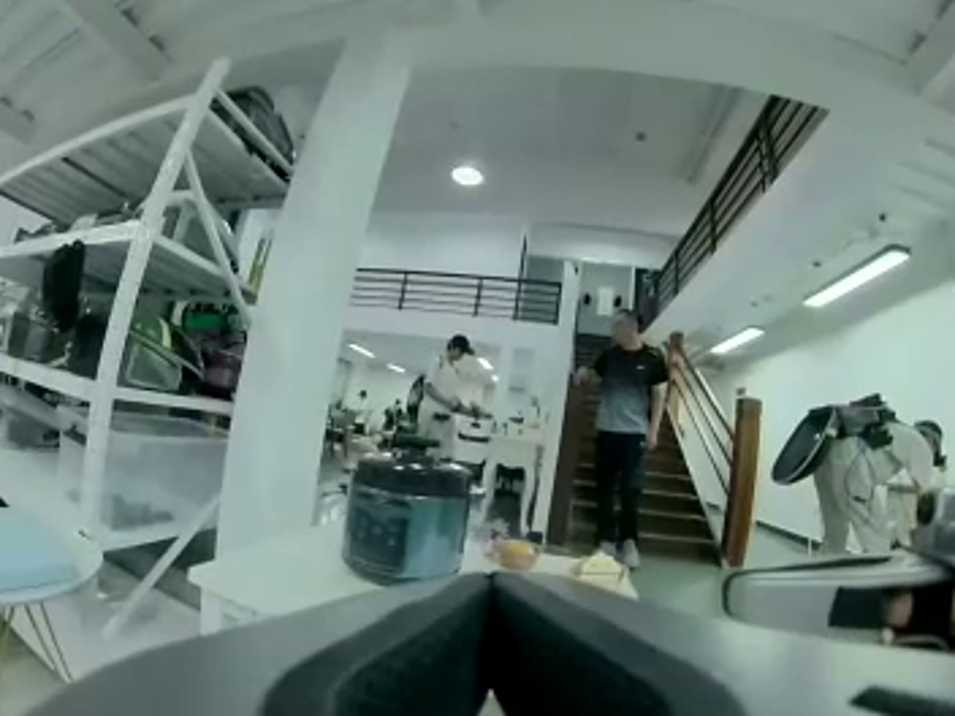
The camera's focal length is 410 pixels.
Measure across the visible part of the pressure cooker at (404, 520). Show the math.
Physical size ≈ 23.5 cm
Edge pixels: (345, 520), (468, 520)
Size in the image = 468 - 345 = 123 px
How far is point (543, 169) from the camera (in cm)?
675.4
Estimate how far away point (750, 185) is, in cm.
314.0
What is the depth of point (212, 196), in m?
1.500
